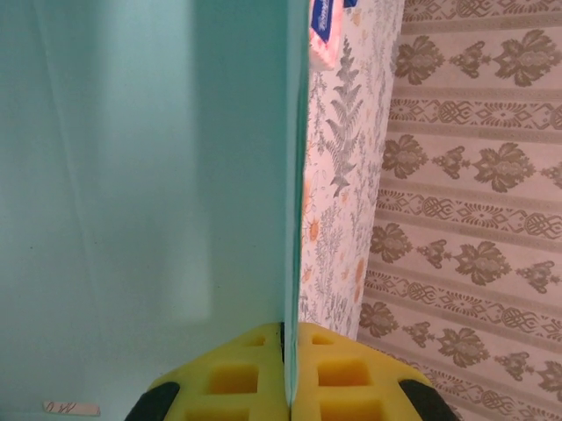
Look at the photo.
The range from the camera to point (518, 256) is 47.7cm.
In this image, the depth of point (436, 108) is roughly 49.9cm.
As for point (388, 201) and point (384, 66), the farther away is point (388, 201).
